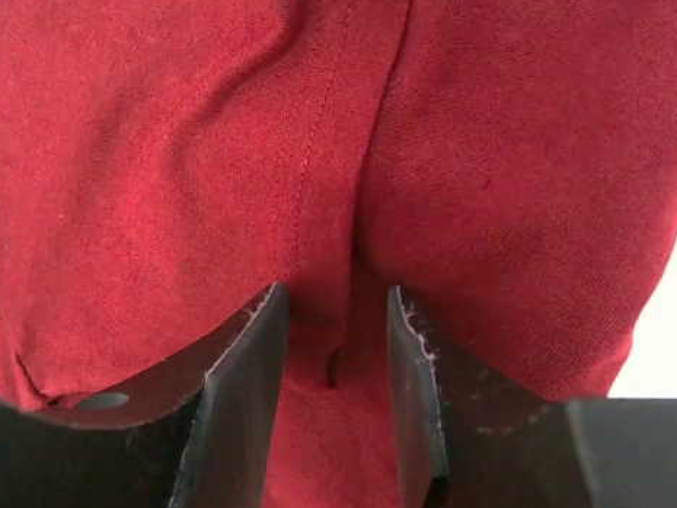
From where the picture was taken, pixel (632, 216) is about 12 centimetres away.
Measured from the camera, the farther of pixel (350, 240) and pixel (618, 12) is pixel (350, 240).
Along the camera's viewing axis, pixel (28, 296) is 18 centimetres out.
